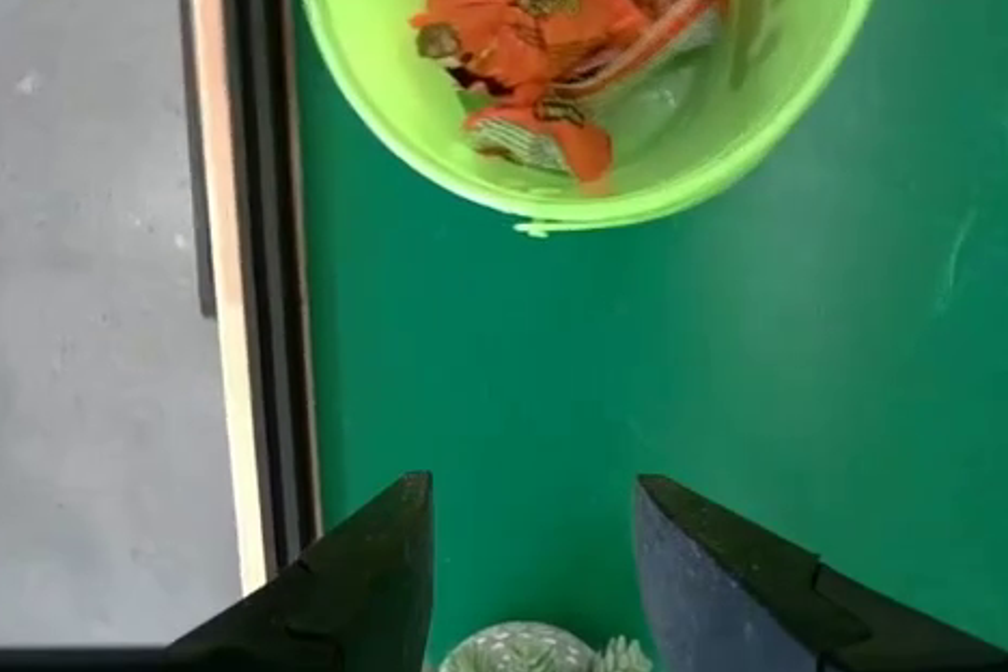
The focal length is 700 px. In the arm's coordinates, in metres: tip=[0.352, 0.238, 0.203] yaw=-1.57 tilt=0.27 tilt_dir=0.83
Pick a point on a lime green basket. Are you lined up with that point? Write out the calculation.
Lime green basket: at (761, 74)
Going straight down, the gripper lands at: (594, 349)
Error right in the picture ≈ 0.053 m
Error up in the picture ≈ 0.097 m
Picture right, in the arm's axes = (cos(yaw), sin(yaw)) = (cos(-1.57), sin(-1.57)) = (0.001, -1.000)
Picture up, in the arm's axes = (-sin(yaw), cos(yaw)) = (1.000, 0.001)
Move = error right * picture right + error up * picture up = 0.053 * (0.001, -1.000) + 0.097 * (1.000, 0.001) = (0.097, -0.053) m
Goal = tip + move = (0.352, 0.238) + (0.097, -0.053) = (0.449, 0.185) m
Distance to move = sqrt(0.097^2 + (-0.053)^2) = 0.111 m
Lined up (within 0.02 m)? 0.111 >= 0.02, so no
